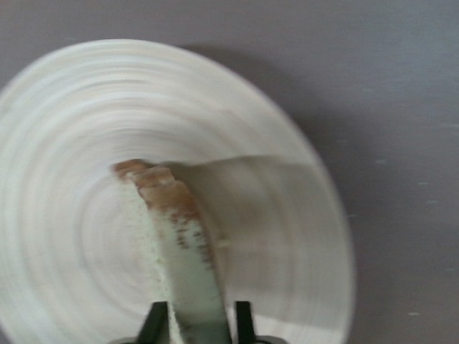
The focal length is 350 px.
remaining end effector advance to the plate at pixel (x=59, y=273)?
132 millimetres forward.
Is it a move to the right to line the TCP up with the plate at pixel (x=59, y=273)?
no
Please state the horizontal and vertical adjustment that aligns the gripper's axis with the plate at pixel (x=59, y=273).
127 millimetres left, 24 millimetres down.
